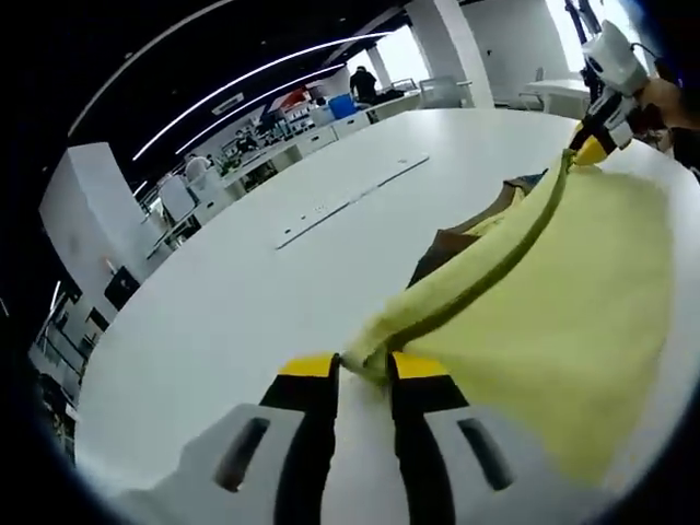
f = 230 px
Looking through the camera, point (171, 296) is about 0.402 m away.
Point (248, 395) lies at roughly 0.159 m from the camera.
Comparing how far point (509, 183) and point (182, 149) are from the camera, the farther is point (182, 149).
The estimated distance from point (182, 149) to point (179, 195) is 4.427 m.
